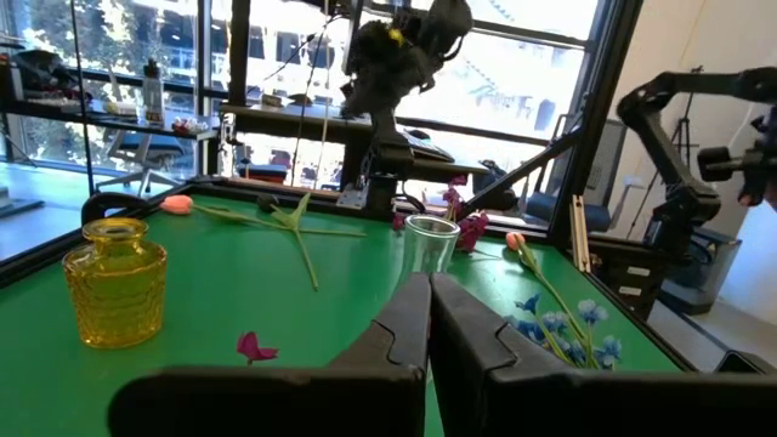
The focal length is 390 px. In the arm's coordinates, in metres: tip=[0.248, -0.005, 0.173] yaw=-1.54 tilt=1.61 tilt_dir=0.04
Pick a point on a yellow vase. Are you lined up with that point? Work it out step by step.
Yellow vase: pixel (114, 283)
Spot straight below the gripper: below the image
Gap right in the image ≈ -0.216 m
Gap up in the image ≈ 0.179 m
Image right, in the arm's axes = (cos(yaw), sin(yaw)) = (cos(-1.54), sin(-1.54)) = (0.031, -1.000)
Image up, in the arm's axes = (-sin(yaw), cos(yaw)) = (1.000, 0.031)
Move = gap right · image right + gap up · image up = -0.216 · (0.031, -1.000) + 0.179 · (1.000, 0.031) = (0.172, 0.222) m
Target = tip + move = (0.248, -0.005) + (0.172, 0.222) = (0.420, 0.217) m
Length of the move = √(0.172² + 0.222²) = 0.281 m
Lined up (within 0.02 m)? 0.281 ≥ 0.02, so no
